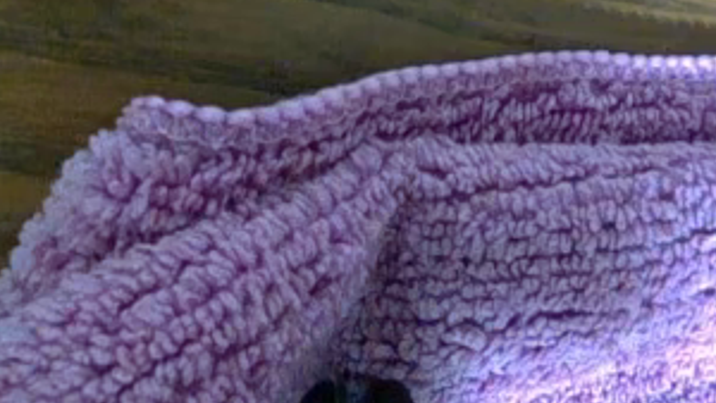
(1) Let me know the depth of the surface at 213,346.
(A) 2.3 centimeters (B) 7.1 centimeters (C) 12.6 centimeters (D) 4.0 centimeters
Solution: (B) 7.1 centimeters
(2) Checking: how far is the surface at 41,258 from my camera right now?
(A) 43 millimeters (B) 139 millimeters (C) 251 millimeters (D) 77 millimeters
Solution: (D) 77 millimeters
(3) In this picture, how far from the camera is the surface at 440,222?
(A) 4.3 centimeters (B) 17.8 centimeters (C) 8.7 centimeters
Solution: (C) 8.7 centimeters
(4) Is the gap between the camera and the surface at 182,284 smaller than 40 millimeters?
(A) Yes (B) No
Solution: (B) No
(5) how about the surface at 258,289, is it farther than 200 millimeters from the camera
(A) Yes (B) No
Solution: (B) No
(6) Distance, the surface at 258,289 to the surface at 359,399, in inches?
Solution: 0.8 inches
